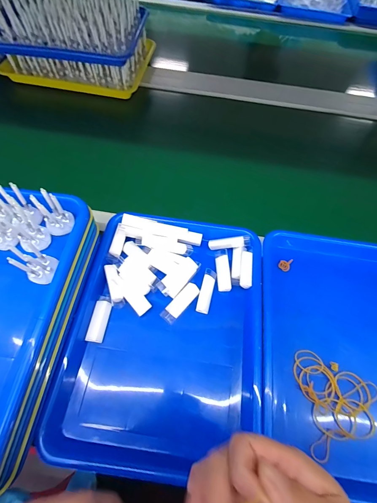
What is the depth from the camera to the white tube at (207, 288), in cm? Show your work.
Edge pixels: (211, 270), (200, 313)
Real size across the line of sight: about 6.7 cm
Apparent size = sqrt((211 - 200)^2 + (313 - 270)^2) = 44 px
Focal length: about 260 px
Depth = focal length * real size / apparent size = 260 * 6.7 / 44 = 39.6 cm
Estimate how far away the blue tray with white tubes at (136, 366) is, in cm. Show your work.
Edge pixels: (152, 216), (152, 482)
Real size across the line of sight: about 37.1 cm
Apparent size = 482 - 216 = 266 px
Depth = focal length * real size / apparent size = 260 * 37.1 / 266 = 36.3 cm
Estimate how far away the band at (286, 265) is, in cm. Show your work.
Edge pixels: (277, 266), (293, 260)
Real size across the line of sight: about 2.7 cm
Apparent size = sqrt((293 - 277)^2 + (266 - 260)^2) = 17 px
Depth = focal length * real size / apparent size = 260 * 2.7 / 17 = 41.3 cm
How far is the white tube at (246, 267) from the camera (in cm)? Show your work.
Edge pixels: (247, 251), (245, 289)
Real size across the line of sight: about 5.9 cm
Apparent size = sqrt((247 - 245)^2 + (289 - 251)^2) = 38 px
Depth = focal length * real size / apparent size = 260 * 5.9 / 38 = 40.4 cm
